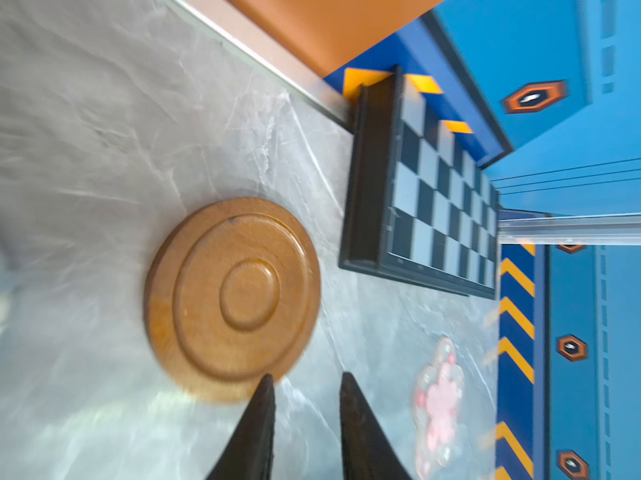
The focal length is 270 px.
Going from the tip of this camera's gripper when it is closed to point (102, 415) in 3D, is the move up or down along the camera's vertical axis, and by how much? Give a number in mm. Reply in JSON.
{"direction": "down", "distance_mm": 22}

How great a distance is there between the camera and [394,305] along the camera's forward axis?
0.924 feet

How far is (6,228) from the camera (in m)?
0.094

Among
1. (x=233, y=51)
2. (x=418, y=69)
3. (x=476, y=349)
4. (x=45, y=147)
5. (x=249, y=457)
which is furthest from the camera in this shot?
(x=476, y=349)

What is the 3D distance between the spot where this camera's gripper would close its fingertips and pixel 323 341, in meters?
0.117

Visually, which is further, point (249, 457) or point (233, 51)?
point (233, 51)

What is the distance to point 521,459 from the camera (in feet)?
1.871

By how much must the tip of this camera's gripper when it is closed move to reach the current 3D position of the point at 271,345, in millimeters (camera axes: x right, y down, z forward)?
(-27, 12, 70)

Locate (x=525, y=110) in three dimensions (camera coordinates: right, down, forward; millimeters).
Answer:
(191, -114, 259)

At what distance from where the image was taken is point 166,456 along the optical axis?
0.132m

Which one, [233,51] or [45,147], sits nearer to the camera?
[45,147]

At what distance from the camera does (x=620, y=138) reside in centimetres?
28.6

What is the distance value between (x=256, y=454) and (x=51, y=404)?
0.101 metres

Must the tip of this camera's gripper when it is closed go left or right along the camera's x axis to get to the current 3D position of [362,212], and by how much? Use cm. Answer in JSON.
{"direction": "right", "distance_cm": 3.7}

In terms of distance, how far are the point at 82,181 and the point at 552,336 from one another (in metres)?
0.763

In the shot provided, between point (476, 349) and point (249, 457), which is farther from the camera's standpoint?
point (476, 349)

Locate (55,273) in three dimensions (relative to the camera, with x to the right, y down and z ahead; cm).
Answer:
(-10.6, 1.2, 10.3)

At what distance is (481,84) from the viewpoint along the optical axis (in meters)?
0.232

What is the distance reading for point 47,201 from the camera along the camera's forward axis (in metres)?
0.101

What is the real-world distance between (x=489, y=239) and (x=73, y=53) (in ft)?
1.475

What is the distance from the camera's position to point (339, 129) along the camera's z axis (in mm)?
222

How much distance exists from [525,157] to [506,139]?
55mm

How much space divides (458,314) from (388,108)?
31.2cm

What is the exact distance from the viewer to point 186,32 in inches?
5.48

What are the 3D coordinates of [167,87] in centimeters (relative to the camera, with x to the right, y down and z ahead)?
(-7.8, -7.3, 13.2)

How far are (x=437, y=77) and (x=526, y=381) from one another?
2.074 ft

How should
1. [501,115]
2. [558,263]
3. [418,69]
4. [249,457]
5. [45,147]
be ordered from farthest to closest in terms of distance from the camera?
[558,263], [501,115], [418,69], [45,147], [249,457]
